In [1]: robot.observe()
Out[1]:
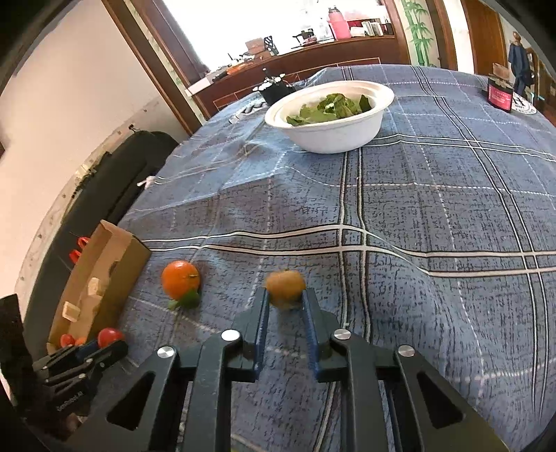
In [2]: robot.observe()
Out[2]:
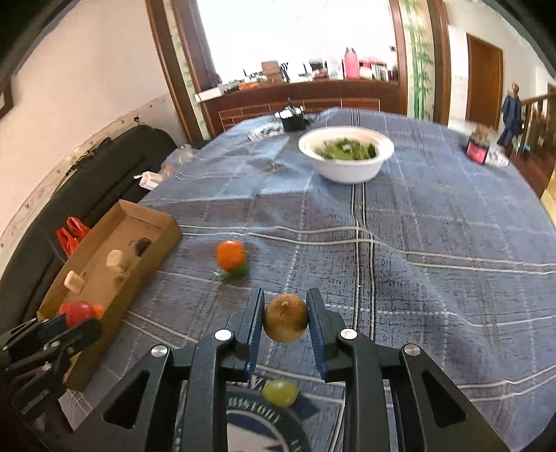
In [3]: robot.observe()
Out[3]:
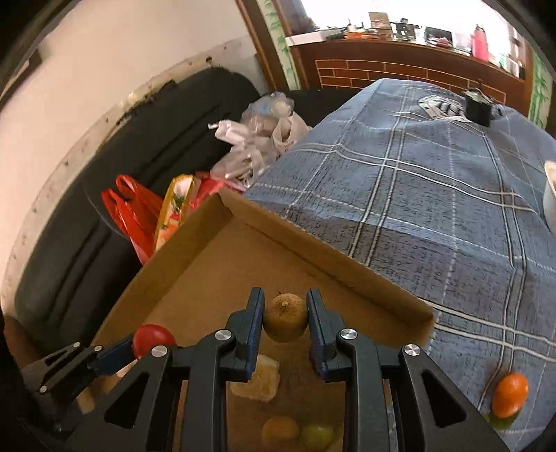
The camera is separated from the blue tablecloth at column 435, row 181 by 7.3 inches.
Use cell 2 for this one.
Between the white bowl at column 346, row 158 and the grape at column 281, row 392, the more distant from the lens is the white bowl.
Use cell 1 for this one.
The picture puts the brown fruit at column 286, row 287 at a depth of 4.5 inches.
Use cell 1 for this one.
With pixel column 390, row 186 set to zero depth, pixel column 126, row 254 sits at 1.7 inches.
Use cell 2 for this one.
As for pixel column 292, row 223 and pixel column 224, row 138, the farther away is pixel column 224, row 138.
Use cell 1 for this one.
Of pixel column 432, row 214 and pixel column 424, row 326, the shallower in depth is pixel column 424, row 326.
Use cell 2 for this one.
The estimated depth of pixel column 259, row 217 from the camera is 11.1 inches.
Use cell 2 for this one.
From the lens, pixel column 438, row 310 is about 5.5 inches away.
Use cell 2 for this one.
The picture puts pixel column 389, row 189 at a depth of 11.4 inches.
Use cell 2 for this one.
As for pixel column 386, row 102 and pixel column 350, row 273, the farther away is pixel column 386, row 102.
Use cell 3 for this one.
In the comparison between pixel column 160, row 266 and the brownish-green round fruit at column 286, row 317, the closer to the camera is the brownish-green round fruit at column 286, row 317.
